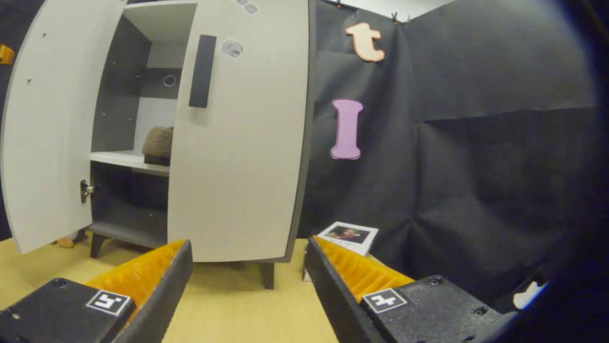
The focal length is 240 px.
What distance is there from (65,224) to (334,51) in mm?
1284

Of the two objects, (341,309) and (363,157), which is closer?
(341,309)

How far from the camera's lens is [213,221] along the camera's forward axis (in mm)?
412

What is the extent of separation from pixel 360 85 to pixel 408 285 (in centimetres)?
112.1

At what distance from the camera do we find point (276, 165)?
0.46m

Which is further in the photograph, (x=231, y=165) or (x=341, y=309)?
(x=231, y=165)

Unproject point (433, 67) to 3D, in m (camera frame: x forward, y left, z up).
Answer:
(1.019, -0.731, 0.570)

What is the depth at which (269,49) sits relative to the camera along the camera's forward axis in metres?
0.41

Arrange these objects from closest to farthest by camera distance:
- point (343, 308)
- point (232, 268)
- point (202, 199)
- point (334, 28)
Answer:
1. point (343, 308)
2. point (202, 199)
3. point (232, 268)
4. point (334, 28)

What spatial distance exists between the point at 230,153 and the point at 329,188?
0.73 meters

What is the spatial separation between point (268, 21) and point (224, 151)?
1.058 feet

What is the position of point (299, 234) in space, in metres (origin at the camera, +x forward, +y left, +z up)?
(1.086, 0.013, -0.332)

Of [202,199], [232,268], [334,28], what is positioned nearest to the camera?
[202,199]

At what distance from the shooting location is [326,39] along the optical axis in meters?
1.04

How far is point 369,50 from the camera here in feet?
3.52

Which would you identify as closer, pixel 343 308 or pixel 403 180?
pixel 343 308

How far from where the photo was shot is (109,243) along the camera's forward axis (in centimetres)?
49.0

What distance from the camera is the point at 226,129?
0.40 m

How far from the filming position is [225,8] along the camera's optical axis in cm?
35.5

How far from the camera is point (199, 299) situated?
1.358 feet

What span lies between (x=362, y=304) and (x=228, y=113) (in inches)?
15.79

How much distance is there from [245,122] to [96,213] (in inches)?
18.48

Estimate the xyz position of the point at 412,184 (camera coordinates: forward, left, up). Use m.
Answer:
(1.174, -0.577, -0.089)
